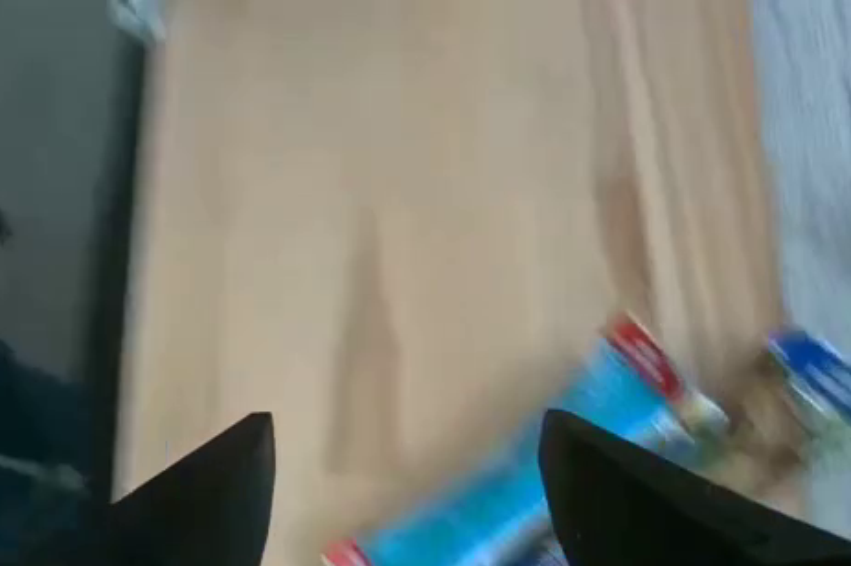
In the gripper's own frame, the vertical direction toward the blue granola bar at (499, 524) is down.
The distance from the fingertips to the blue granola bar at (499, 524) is 10 cm.
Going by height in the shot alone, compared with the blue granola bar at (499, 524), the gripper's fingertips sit higher.
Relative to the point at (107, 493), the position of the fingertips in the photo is higher.
